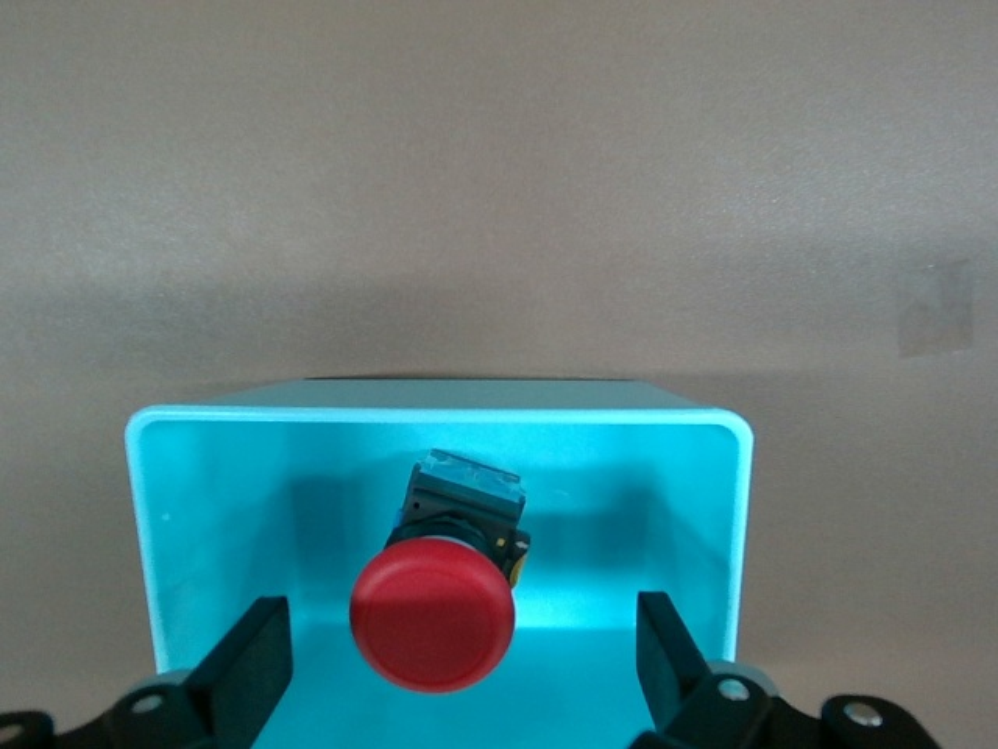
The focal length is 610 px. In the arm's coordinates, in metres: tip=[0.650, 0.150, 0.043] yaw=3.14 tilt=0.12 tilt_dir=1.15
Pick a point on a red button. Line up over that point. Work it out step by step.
Red button: at (434, 612)
Where the gripper would land: (465, 609)
Error right in the picture ≈ -0.004 m
Error up in the picture ≈ 0.016 m
Picture right, in the arm's axes = (cos(yaw), sin(yaw)) = (cos(3.14), sin(3.14)) = (-1.000, 0.002)
Picture up, in the arm's axes = (-sin(yaw), cos(yaw)) = (-0.002, -1.000)
Move = error right · picture right + error up · picture up = -0.004 · (-1.000, 0.002) + 0.016 · (-0.002, -1.000) = (0.004, -0.016) m
New position = tip + move = (0.650, 0.150) + (0.004, -0.016) = (0.654, 0.134) m
Distance to move = √(0.004² + (-0.016)²) = 0.016 m
Lined up before the move (within 0.02 m)? 0.016 < 0.02, so yes
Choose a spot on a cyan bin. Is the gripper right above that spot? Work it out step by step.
Cyan bin: at (172, 500)
Where the gripper would land: (465, 609)
Error right in the picture ≈ -0.071 m
Error up in the picture ≈ 0.036 m
Picture right, in the arm's axes = (cos(yaw), sin(yaw)) = (cos(3.14), sin(3.14)) = (-1.000, 0.002)
Picture up, in the arm's axes = (-sin(yaw), cos(yaw)) = (-0.002, -1.000)
Move = error right · picture right + error up · picture up = -0.071 · (-1.000, 0.002) + 0.036 · (-0.002, -1.000) = (0.071, -0.036) m
New position = tip + move = (0.650, 0.150) + (0.071, -0.036) = (0.721, 0.114) m
Distance to move = √(0.071² + (-0.036)²) = 0.080 m
Lined up (within 0.02 m)? 0.080 ≥ 0.02, so no
